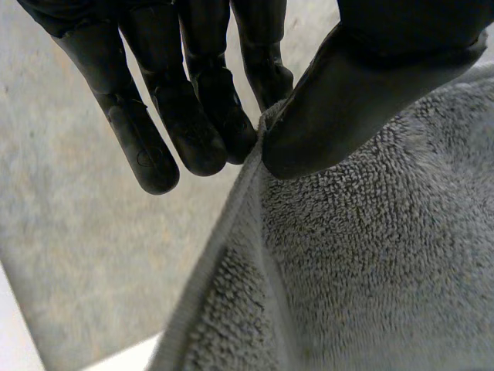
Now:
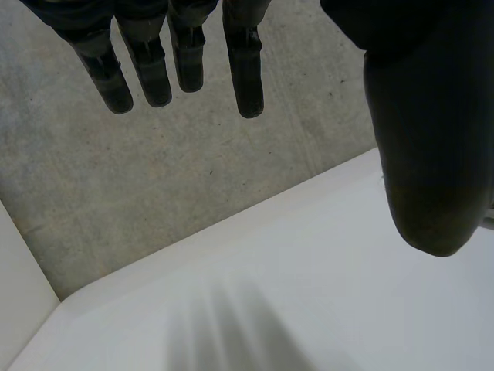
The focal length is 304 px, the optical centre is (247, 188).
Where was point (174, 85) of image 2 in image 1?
[181, 185]
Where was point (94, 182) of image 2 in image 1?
[100, 271]
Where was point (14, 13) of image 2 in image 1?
[49, 123]
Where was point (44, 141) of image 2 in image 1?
[59, 232]
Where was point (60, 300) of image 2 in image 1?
out of view
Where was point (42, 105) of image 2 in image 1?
[62, 200]
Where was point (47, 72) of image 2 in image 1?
[70, 171]
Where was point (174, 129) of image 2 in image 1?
[178, 224]
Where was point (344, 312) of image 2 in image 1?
out of view
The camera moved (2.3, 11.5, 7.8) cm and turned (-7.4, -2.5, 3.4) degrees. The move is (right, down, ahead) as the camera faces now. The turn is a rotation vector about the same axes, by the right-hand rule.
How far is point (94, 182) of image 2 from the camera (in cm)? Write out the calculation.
Match in image 1: (100, 271)
Lens distortion: small
Without the rotation = (100, 271) rotated by (7.4, 2.5, -3.4) degrees = (124, 237)
Disparity in y = 237 - 182 = 55 px
Pixels from centre = 237 - 188 = 49 px
Depth = (focal length × move down - pixels from centre × move ahead) / disparity = (304 × 11.5 - 49 × 7.8) / 55 = (3496 - 382.2) / 55 = 3113.8 / 55 = 56.6 cm
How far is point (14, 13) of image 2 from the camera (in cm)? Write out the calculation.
Match in image 1: (49, 123)
Lens distortion: small
Without the rotation = (49, 123) rotated by (7.4, 2.5, -3.4) degrees = (56, 95)
Disparity in y = 95 - 13 = 82 px
Pixels from centre = 95 - 188 = -93 px
Depth = (focal length × move down - pixels from centre × move ahead) / disparity = (304 × 11.5 - (-93) × 7.8) / 82 = (3496 - (-725.4)) / 82 = 4221.4 / 82 = 51.5 cm
